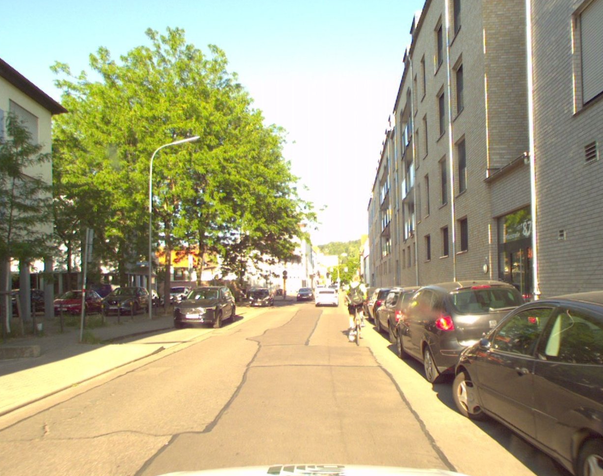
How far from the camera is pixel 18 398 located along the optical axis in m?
7.04

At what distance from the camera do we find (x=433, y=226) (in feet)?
72.1

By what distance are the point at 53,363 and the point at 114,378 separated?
268cm

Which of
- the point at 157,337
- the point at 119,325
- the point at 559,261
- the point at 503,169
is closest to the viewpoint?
the point at 559,261

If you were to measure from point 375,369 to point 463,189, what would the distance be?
38.3ft

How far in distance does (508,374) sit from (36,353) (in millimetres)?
10500

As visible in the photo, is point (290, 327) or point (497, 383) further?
point (290, 327)

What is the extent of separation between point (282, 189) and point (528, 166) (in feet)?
82.8

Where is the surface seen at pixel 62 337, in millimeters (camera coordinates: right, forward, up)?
(-7466, 14592, -3089)

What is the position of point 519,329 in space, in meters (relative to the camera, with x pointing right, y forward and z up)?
(2.01, 4.32, -0.84)

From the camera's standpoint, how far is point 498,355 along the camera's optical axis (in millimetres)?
4546

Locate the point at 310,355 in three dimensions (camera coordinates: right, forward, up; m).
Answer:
(0.18, 10.16, -2.55)

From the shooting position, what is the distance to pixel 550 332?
12.6ft

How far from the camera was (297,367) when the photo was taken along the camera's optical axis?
8738 mm

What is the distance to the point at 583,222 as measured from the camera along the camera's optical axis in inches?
369

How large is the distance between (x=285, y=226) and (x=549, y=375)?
29567mm

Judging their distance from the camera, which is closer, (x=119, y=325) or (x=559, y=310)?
(x=559, y=310)

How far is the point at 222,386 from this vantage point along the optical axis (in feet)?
23.7

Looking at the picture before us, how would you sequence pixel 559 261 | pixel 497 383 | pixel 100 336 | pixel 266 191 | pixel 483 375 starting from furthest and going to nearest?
pixel 266 191 > pixel 100 336 > pixel 559 261 > pixel 483 375 > pixel 497 383

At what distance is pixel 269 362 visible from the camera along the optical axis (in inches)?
369

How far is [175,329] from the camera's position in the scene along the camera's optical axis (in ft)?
65.2

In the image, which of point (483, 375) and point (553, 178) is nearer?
point (483, 375)

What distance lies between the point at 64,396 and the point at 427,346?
576 centimetres
